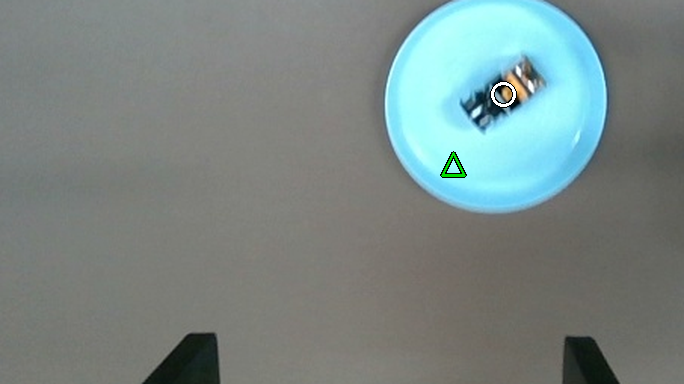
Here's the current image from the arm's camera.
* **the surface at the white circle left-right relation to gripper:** Right
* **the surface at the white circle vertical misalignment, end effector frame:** Up 77 millimetres
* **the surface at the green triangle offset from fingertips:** Right 33 millimetres, up 16 millimetres, forward 361 millimetres
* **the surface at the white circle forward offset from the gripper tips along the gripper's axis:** 319 millimetres
